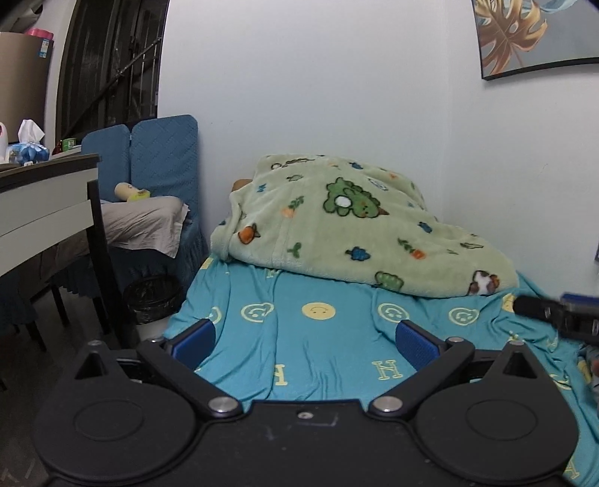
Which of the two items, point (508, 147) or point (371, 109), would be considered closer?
point (508, 147)

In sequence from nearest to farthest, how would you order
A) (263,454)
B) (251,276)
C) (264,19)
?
(263,454), (251,276), (264,19)

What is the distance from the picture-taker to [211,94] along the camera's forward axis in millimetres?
1050

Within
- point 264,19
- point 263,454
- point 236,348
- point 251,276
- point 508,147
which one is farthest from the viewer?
point 264,19

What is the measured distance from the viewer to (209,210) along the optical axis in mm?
1239

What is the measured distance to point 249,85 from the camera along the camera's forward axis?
1.05 meters

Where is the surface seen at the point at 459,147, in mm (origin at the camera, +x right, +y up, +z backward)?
(727, 524, -1105)

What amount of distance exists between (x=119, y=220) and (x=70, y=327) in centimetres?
68.5

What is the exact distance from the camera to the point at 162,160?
1.05 m

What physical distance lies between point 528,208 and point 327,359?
2.778 feet

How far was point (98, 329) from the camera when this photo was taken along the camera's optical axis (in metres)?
0.96

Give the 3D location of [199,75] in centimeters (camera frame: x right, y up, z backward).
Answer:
(-48.8, 83.1, -101.0)

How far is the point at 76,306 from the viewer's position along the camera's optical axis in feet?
3.57

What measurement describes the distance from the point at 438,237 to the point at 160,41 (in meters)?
1.54

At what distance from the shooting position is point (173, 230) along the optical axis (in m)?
0.82

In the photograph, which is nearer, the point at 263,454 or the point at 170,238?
the point at 263,454

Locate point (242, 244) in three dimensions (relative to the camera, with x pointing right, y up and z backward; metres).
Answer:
(-0.161, 0.035, -0.696)

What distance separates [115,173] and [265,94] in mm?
764

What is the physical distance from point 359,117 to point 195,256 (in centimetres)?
91.9

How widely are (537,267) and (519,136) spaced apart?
18.17 inches

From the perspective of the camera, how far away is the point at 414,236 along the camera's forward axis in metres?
0.73

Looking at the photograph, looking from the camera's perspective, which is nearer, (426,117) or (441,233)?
(441,233)

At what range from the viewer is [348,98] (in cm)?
109.3
